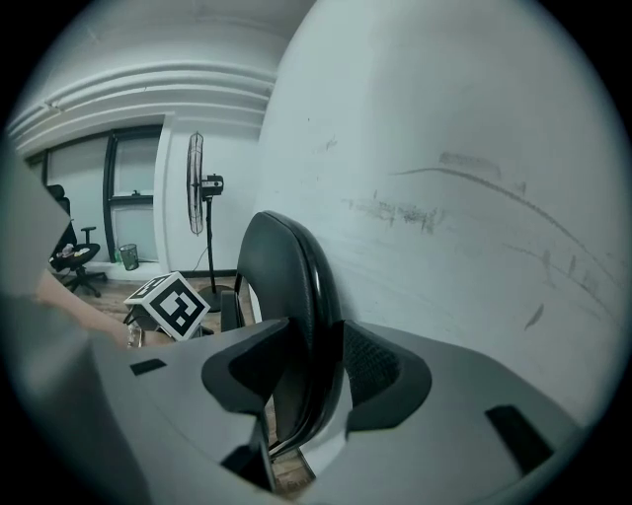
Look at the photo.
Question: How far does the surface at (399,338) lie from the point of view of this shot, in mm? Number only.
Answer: 71

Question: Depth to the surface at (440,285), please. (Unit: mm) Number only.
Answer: 77

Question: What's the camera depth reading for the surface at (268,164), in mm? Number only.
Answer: 615

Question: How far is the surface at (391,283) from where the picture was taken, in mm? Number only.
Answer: 109

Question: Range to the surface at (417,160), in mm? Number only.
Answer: 87

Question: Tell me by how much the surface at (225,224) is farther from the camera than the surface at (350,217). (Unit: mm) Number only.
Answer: 1351

